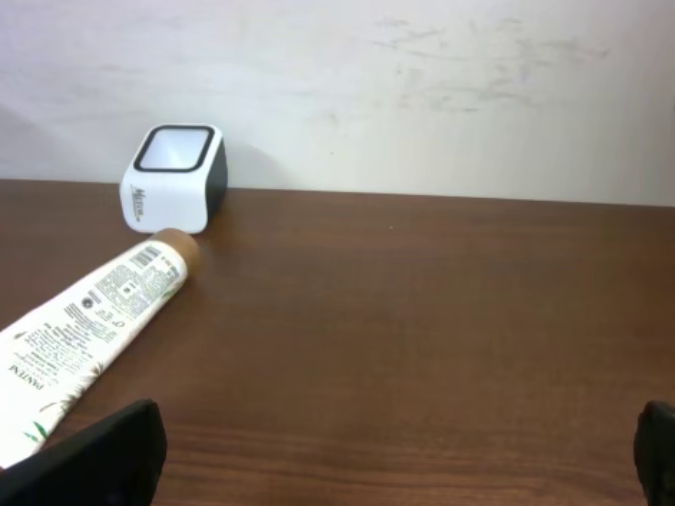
Q1. Loading items starting from the right side of the image, is the tan cap @ x=169, y=235 loaded after or before the white tube?
A1. Before.

Q2. With x counting up from the image's left edge, would assigning the white tube's x to the tan cap @ x=169, y=235 by mistake give an x that is too large or too small?
A2. Too small.

Q3. Which would a tape measure from the camera show a smaller reading for, the tan cap @ x=169, y=235 or the white tube?
A3. The white tube.

